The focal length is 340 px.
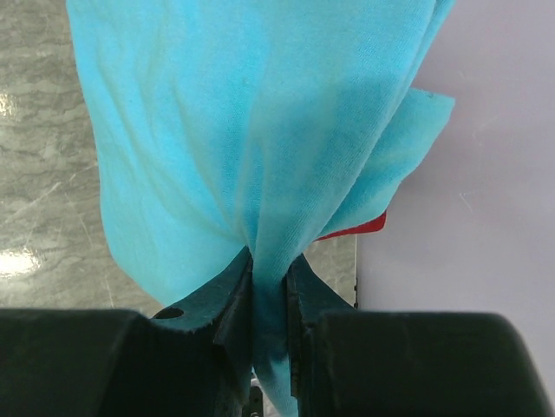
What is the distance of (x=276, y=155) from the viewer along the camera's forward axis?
117 millimetres

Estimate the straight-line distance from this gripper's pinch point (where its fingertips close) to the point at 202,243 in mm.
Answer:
36

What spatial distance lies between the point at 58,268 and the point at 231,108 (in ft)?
0.969

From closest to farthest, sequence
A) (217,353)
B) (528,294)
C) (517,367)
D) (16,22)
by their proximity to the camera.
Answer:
(517,367), (217,353), (16,22), (528,294)

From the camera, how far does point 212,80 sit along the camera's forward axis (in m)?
0.132

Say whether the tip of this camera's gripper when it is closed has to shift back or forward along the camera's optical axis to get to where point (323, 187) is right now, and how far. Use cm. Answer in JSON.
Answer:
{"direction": "back", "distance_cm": 3.5}

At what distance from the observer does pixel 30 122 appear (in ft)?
0.971

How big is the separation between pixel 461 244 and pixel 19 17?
1.532ft

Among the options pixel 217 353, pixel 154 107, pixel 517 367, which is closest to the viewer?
pixel 517 367

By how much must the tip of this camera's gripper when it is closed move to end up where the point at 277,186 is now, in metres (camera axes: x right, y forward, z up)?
(0.003, -0.033, 0.025)

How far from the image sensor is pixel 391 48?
0.338 ft

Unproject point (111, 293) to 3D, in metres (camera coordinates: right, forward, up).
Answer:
(-0.180, 0.352, -0.090)

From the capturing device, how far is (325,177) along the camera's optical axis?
11.4cm

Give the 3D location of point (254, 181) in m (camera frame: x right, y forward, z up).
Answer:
(-0.011, 0.125, 0.009)

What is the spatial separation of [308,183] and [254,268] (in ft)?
0.107

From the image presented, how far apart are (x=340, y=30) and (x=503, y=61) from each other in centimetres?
28.2

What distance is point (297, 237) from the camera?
0.113 metres

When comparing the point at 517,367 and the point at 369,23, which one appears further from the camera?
the point at 369,23

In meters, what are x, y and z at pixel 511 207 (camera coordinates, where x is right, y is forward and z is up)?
(0.213, 0.317, 0.000)

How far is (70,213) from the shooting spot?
32.2 centimetres

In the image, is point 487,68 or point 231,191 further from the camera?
point 487,68

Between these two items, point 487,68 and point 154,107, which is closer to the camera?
point 154,107

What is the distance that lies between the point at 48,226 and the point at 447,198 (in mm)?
409

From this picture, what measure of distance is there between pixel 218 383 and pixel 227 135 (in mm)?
91

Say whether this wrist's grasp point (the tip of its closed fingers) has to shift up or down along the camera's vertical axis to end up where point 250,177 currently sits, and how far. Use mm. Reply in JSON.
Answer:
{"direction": "up", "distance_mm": 29}

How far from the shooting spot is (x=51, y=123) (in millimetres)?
303

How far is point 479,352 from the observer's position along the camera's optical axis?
0.031 metres
